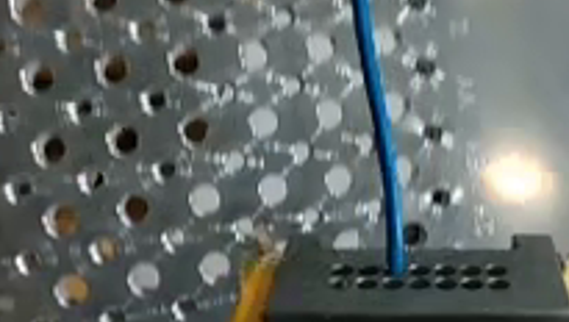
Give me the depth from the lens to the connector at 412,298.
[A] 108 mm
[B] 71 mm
A

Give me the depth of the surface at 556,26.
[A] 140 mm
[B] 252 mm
B

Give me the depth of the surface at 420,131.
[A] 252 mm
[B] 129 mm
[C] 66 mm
A

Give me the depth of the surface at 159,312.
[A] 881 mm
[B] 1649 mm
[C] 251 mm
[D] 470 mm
C

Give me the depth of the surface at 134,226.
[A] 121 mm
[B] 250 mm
B

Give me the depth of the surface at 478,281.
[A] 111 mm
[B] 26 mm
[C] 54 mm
A

